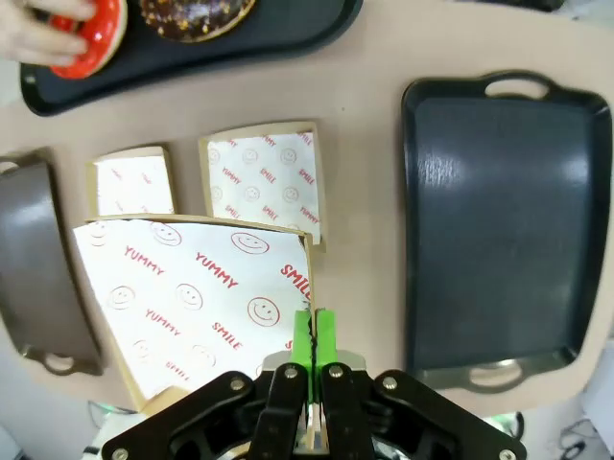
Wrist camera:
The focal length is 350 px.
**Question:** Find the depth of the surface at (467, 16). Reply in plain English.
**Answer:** It's about 31.3 cm away.

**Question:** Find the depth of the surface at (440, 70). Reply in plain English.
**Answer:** It's about 33.8 cm away.

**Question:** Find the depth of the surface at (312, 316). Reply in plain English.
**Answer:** It's about 13.9 cm away.

